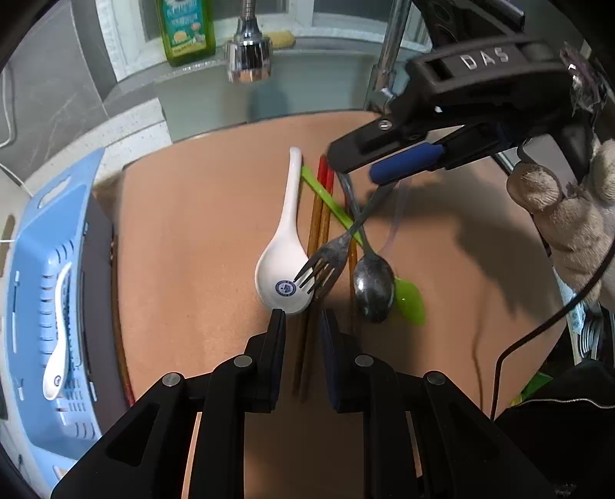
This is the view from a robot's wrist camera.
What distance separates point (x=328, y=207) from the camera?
Approx. 0.222 m.
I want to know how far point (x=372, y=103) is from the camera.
Approx. 0.283 m.
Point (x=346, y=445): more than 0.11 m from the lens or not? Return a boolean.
True
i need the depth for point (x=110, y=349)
Approx. 0.150 m.
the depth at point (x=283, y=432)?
Approx. 0.148 m.
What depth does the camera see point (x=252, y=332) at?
Approx. 0.180 m.
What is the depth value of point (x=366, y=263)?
Approx. 0.196 m.
